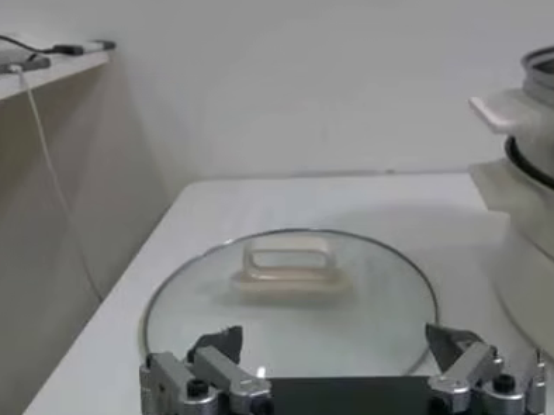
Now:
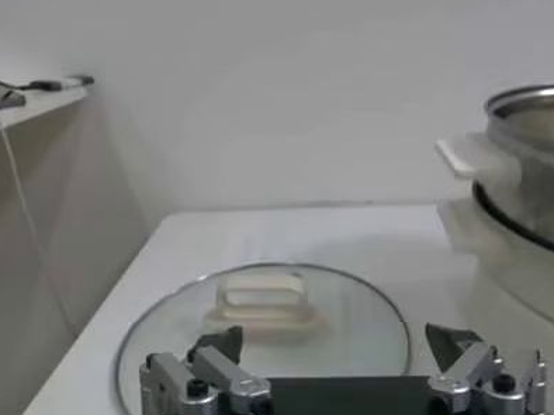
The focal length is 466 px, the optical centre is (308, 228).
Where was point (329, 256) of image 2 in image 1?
[353, 223]
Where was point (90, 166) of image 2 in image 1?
[113, 133]
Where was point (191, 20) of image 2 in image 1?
out of view
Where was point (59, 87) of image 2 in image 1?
[82, 52]
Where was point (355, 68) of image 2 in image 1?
[380, 31]
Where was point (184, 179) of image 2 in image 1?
[206, 146]
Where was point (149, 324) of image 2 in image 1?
[175, 285]
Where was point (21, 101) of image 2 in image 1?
[46, 64]
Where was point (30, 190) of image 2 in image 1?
[54, 157]
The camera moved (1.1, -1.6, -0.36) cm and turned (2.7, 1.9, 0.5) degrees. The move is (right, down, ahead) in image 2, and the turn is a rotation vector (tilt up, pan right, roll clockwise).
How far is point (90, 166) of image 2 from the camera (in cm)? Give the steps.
In image 1: (113, 133)
Lens distortion: small
Without the rotation = (113, 133) rotated by (-2.7, -1.9, -0.5) degrees = (96, 156)
Disparity in y = 156 - 166 = -10 px
Pixels from centre = 156 - 228 = -72 px
Depth = (focal length * move down - pixels from centre * move ahead) / disparity = (466 * (-1.6) - (-72) * (-0.36)) / (-10) = (-745.6 - 25.92) / (-10) = -771.52 / (-10) = 77.2 cm
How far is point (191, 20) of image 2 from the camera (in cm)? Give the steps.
In image 1: out of view, so can't triangulate
Depth: about 66.1 cm
